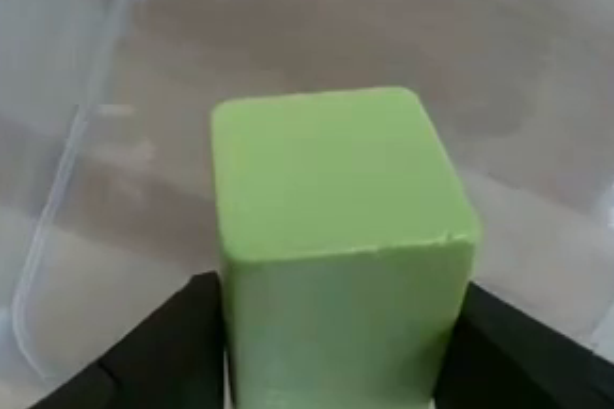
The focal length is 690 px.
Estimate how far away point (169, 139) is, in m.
0.134
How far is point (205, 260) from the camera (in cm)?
14.7
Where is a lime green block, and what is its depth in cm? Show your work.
Pixel: (350, 233)
Endpoints: (228, 297), (468, 277)
Apparent span = sqrt((468 - 228)**2 + (297 - 277)**2) = 241 px
True span ~ 2.8 cm
Distance from the camera = focal length * true span / apparent span = 690 * 2.8 / 241 = 8.0 cm
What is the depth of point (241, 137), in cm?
9.1
